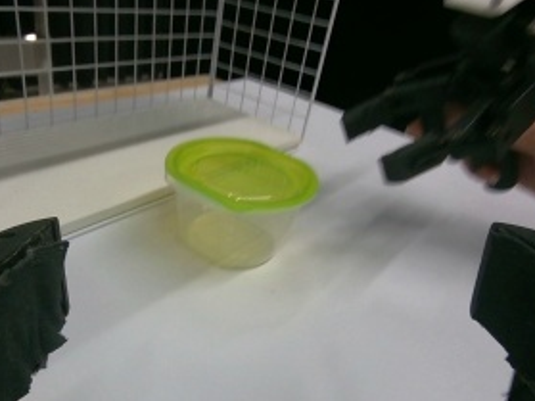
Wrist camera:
Query: Compute the depth of the tub in camera coordinates. Report lengths in cm.
Result: The camera is 25.3 cm from the tub.
Query: width of the tub? Report lengths in cm.
Result: Probably around 8.8 cm.
